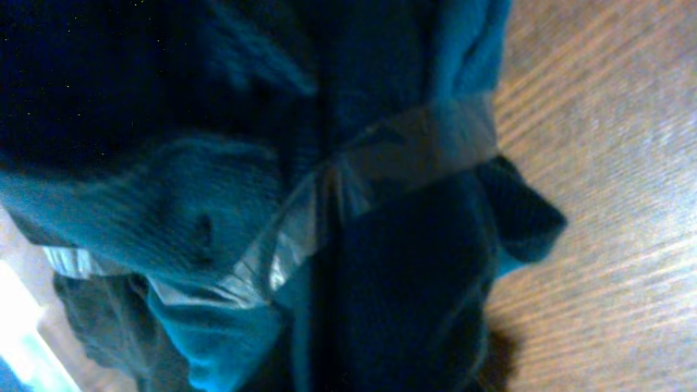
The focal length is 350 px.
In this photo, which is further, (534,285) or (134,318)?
(134,318)

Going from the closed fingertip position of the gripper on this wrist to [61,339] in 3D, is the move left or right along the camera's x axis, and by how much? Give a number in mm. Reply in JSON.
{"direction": "left", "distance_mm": 271}

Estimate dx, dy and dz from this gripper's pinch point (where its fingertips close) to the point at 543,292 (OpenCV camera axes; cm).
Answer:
(5.8, -0.7, 0.6)

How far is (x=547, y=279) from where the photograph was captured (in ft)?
0.327

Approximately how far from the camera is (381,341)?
0.210 feet

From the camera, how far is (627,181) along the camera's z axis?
0.083 m

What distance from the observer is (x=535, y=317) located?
10.5 cm

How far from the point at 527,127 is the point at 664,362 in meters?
0.072

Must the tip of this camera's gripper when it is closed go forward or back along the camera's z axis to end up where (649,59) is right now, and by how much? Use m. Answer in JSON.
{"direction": "back", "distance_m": 0.020}

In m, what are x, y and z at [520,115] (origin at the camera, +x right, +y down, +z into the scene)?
(0.045, -0.020, 0.090)

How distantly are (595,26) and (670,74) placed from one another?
1.8 centimetres

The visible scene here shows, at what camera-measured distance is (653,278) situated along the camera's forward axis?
0.286 feet

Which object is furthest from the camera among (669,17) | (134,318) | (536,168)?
(134,318)

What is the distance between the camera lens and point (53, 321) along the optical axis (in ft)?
1.076

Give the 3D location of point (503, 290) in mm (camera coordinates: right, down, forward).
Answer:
(48, 29, 107)

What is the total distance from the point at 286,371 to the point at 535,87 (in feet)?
0.276

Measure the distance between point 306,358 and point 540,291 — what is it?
0.073 metres

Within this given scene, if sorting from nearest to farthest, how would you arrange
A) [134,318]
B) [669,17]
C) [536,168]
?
[669,17]
[536,168]
[134,318]

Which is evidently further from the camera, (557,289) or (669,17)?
(557,289)

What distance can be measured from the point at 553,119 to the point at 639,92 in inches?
0.67

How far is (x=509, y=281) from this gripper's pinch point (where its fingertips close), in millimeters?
51

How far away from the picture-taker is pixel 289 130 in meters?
0.083

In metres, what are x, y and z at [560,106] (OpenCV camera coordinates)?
(0.052, -0.021, 0.085)

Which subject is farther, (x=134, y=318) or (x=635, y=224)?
(x=134, y=318)

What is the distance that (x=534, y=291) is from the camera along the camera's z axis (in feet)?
0.336

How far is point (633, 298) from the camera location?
0.091m

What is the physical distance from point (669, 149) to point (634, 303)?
4.1 centimetres
